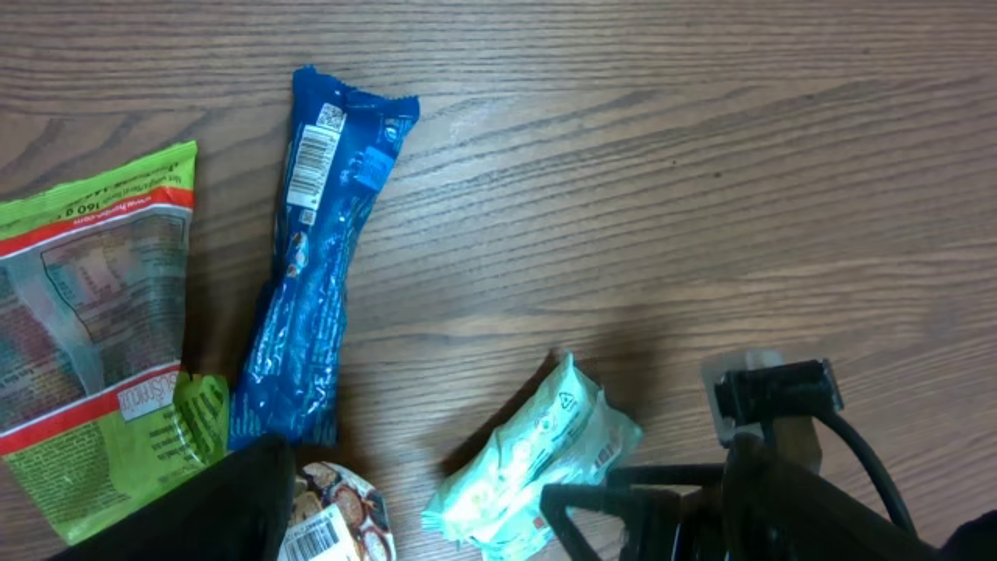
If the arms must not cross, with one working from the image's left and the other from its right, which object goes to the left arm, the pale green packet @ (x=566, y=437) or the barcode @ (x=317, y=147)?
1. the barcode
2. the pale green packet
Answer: 1.
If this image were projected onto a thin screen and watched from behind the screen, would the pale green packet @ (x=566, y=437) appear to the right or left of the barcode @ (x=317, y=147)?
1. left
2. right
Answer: 1.
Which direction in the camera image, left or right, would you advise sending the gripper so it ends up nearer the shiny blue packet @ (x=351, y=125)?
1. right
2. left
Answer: 2.
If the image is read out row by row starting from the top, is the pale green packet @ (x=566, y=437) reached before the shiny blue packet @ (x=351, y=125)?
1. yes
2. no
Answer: 2.
